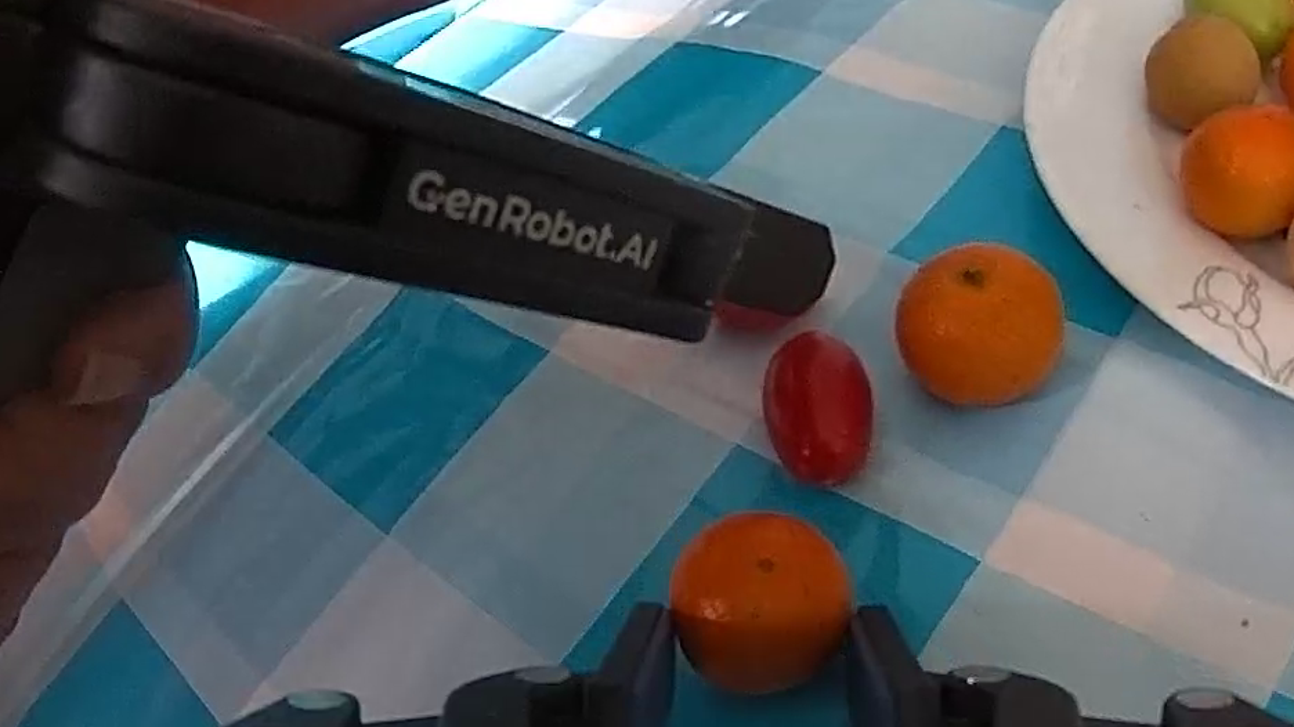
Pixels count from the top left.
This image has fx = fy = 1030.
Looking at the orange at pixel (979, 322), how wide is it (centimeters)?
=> Somewhere near 3.2 centimeters.
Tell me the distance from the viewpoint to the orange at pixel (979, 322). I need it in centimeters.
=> I'd estimate 18.3 centimeters.
